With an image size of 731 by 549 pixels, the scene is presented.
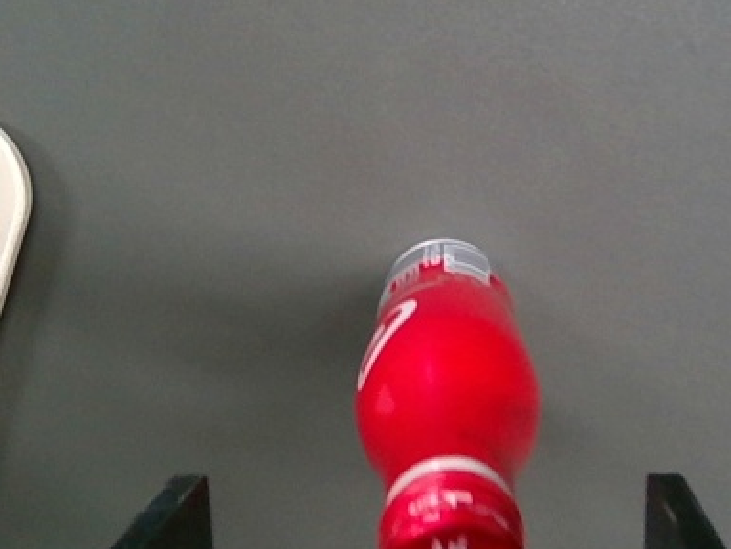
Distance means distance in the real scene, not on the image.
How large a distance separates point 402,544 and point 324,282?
0.594 feet

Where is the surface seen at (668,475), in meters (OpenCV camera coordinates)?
(0.054, 0.036, 0.126)

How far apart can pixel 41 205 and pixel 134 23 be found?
81 mm

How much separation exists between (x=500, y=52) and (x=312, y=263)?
11.3cm

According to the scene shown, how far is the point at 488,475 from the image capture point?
0.145m

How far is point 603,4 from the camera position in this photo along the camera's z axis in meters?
0.274

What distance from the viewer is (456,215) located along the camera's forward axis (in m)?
0.297

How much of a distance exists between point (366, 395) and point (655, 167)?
0.172 meters

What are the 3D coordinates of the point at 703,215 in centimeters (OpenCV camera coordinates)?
(14.0, -2.4, 29.0)

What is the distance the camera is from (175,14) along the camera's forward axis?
0.942 feet

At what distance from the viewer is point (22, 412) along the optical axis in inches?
12.95

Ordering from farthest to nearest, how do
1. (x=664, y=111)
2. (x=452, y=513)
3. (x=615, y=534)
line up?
1. (x=615, y=534)
2. (x=664, y=111)
3. (x=452, y=513)

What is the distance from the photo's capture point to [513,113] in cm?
28.7

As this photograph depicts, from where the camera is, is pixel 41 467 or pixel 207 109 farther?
pixel 41 467

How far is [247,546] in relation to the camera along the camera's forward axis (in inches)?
13.27

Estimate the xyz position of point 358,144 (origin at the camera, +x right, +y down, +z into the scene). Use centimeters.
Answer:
(-0.2, -5.2, 29.4)

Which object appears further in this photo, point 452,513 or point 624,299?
point 624,299

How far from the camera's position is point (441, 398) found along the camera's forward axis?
16.7 cm

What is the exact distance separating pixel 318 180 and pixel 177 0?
86 millimetres

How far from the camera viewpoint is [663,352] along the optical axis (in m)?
0.305

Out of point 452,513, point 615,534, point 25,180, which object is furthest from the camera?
point 615,534

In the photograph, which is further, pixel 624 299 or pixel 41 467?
pixel 41 467

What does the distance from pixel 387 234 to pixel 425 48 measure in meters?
0.075
